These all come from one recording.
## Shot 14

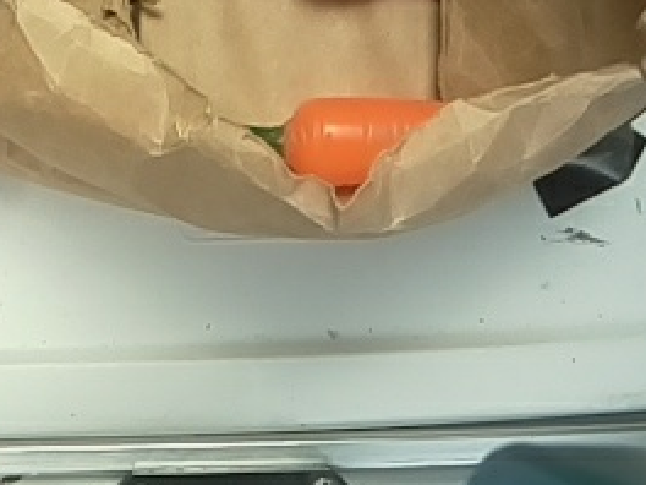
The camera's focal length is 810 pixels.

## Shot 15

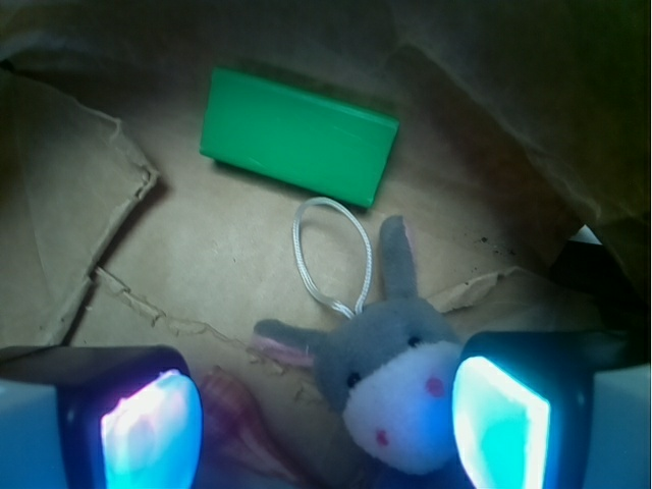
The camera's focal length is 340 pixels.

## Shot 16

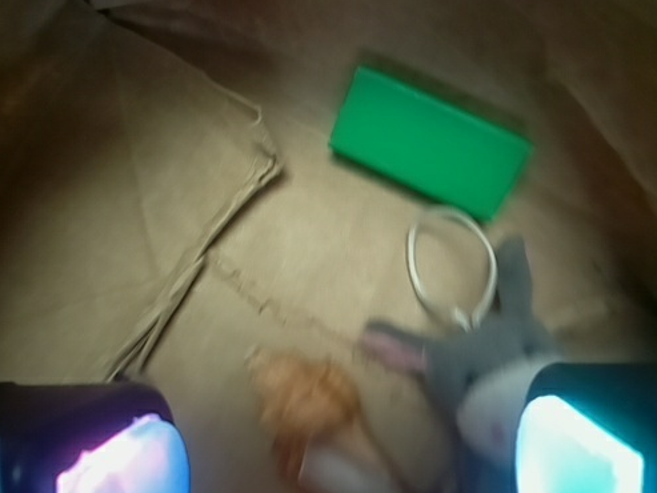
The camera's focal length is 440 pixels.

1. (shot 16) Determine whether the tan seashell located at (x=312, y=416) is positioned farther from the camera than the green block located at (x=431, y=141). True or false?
false
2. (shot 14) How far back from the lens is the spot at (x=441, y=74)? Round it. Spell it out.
eleven inches
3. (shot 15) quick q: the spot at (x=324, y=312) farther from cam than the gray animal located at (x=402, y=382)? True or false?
true
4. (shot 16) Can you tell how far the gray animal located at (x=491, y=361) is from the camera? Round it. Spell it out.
four inches
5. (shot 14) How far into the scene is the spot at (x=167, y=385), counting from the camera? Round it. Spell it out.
eleven inches
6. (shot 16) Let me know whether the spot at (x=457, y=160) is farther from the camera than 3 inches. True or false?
true
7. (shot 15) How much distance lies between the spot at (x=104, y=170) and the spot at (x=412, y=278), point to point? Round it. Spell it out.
four inches
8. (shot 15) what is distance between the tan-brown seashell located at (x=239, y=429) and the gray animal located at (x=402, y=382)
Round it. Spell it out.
two inches
